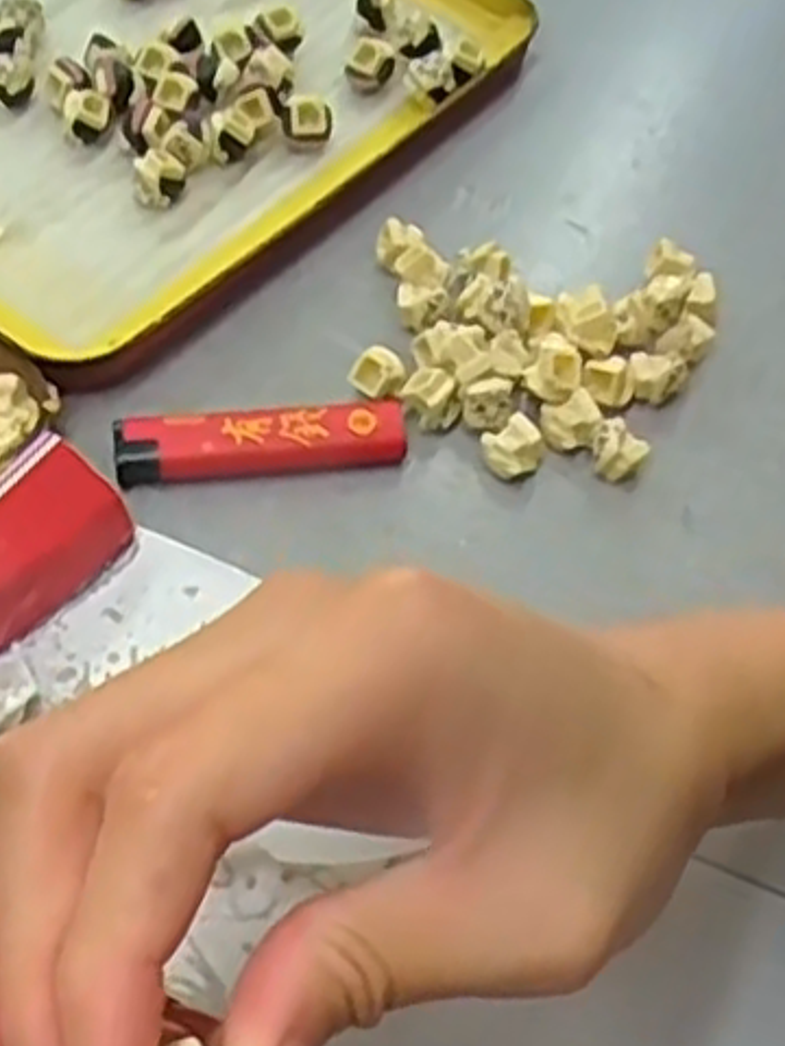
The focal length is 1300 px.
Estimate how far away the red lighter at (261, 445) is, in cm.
35.7
